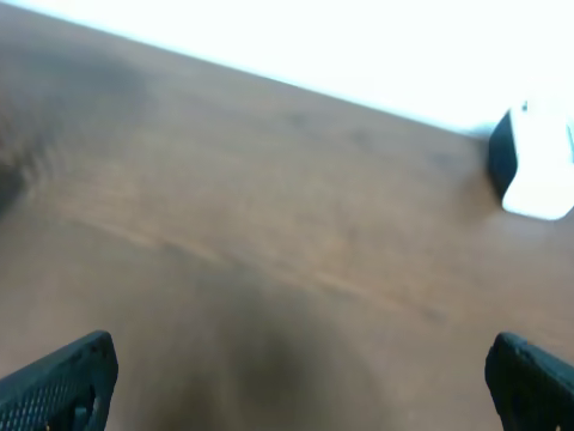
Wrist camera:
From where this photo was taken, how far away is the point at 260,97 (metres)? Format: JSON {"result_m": 0.526}
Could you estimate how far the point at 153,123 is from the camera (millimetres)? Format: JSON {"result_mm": 440}
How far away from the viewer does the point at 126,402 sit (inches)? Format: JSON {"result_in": 9.4}
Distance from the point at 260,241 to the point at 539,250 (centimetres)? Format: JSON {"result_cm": 31.1}
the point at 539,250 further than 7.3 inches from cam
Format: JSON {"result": true}
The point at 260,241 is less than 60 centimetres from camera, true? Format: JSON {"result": true}
